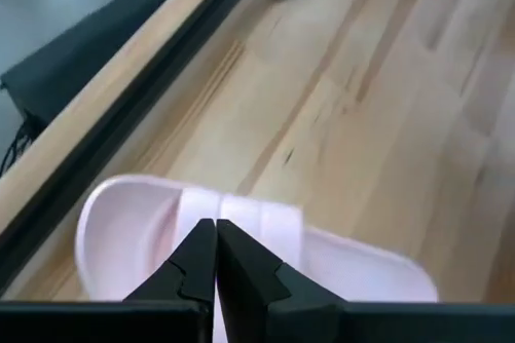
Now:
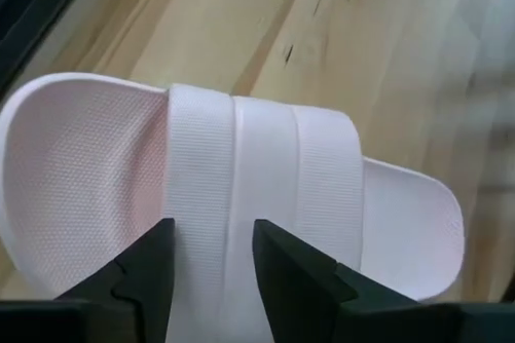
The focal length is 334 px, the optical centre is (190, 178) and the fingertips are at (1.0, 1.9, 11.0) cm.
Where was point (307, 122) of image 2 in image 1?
[268, 213]
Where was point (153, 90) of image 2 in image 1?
[175, 188]
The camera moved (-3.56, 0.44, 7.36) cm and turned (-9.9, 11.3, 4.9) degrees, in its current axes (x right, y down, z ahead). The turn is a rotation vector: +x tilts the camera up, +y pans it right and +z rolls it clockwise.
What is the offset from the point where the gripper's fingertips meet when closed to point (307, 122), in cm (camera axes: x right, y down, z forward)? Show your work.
Match in image 1: (268, 213)
Lens distortion: small
Without the rotation = (268, 213) rotated by (9.9, -11.3, -4.9) degrees = (201, 151)
Parallax in x = 201 - 307 = -106 px
Pixels from centre = 201 - 190 = 11 px
Depth = (focal length · move right - pixels from centre · move ahead) / parallax = (334 · (-3.56) - 11 · 7.36) / (-106) = (-1189.04 - 80.96) / (-106) = -1270 / (-106) = 12.0 cm
Right of the camera = (x - centre x) · depth / focal length = (307 - 190) · 12.0 / 334 = 4.2 cm
Down from the camera = (y - centre y) · depth / focal length = (122 - 178) · 12.0 / 334 = -2.0 cm
Offset = (right, down, depth) - fingertips = (4.2, -2.0, 12.0) - (1.0, 1.9, 11.0) = (3.2, -3.9, 1.0) cm
Would the fingertips close on that exact spot? no
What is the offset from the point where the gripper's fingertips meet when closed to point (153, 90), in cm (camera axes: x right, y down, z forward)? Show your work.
Match in image 1: (175, 188)
Lens distortion: small
Without the rotation = (175, 188) rotated by (9.9, -11.3, -4.9) degrees = (105, 133)
Parallax in x = 105 - 153 = -48 px
Pixels from centre = 105 - 190 = -85 px
Depth = (focal length · move right - pixels from centre · move ahead) / parallax = (334 · (-3.56) - (-85) · 7.36) / (-48) = (-1189.04 - (-625.6)) / (-48) = -563.44 / (-48) = 11.7 cm
Right of the camera = (x - centre x) · depth / focal length = (153 - 190) · 11.7 / 334 = -1.3 cm
Down from the camera = (y - centre y) · depth / focal length = (90 - 178) · 11.7 / 334 = -3.1 cm
Offset = (right, down, depth) - fingertips = (-1.3, -3.1, 11.7) - (1.0, 1.9, 11.0) = (-2.3, -5.0, 0.7) cm
Would the fingertips close on that exact spot? no
